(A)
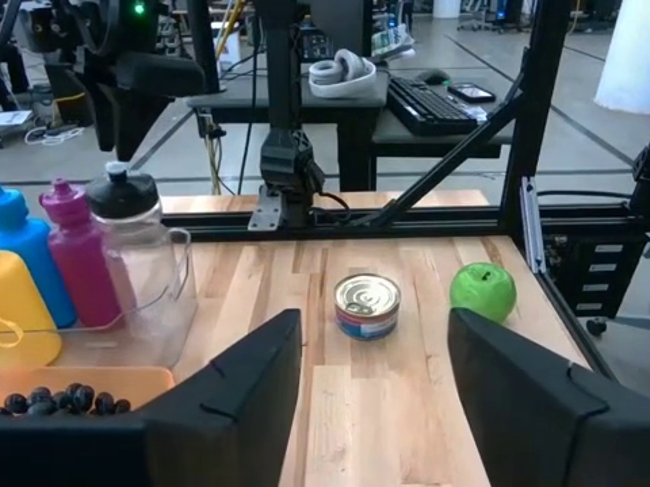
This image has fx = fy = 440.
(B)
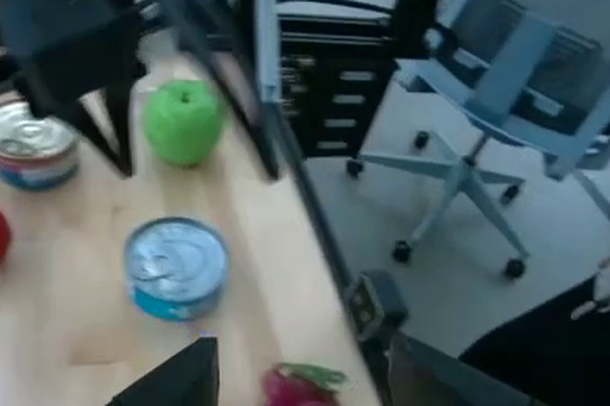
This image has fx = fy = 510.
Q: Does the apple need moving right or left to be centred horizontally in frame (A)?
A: left
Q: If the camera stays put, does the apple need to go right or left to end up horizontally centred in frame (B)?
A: right
